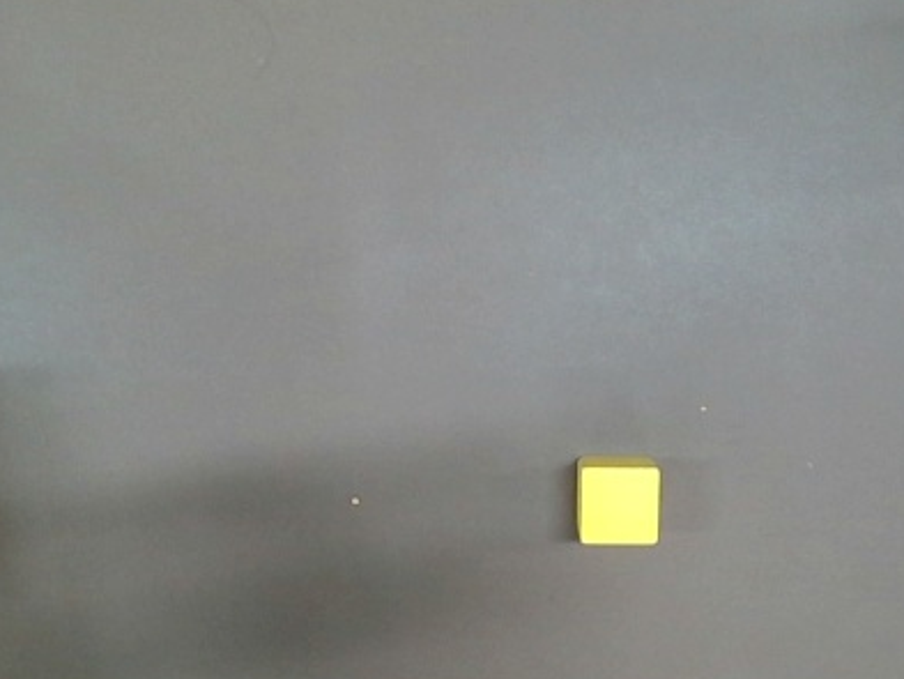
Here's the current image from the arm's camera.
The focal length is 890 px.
How wide is the yellow block near (617, 500) from the gripper's point of view, in centimetres? Answer in a sentence.
In reality, the yellow block near (617, 500) is 5.1 centimetres wide.
How far does the yellow block near (617, 500) lie from the point of view of this shot, in centimetres? Answer in a sentence.
The depth of the yellow block near (617, 500) is 57.1 centimetres.
